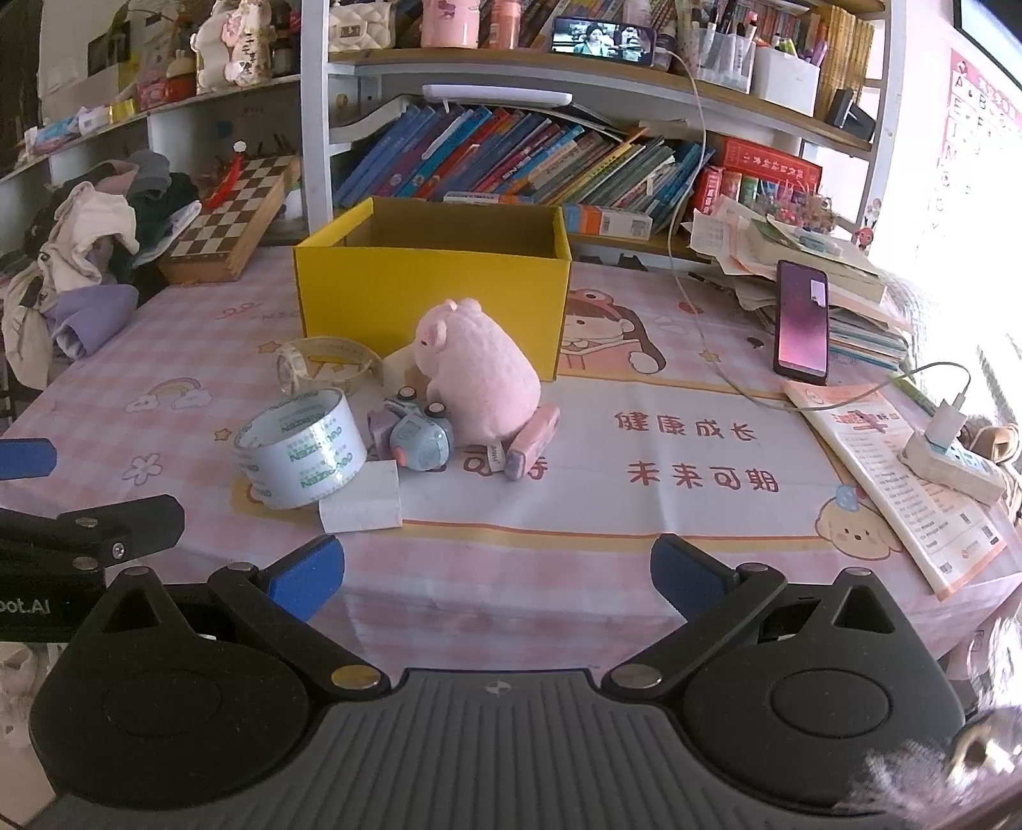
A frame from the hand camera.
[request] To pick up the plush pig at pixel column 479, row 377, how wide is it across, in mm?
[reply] 72 millimetres
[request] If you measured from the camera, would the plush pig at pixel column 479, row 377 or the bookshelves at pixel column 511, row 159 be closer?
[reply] the plush pig
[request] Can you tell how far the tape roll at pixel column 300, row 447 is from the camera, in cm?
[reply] 25.9 centimetres
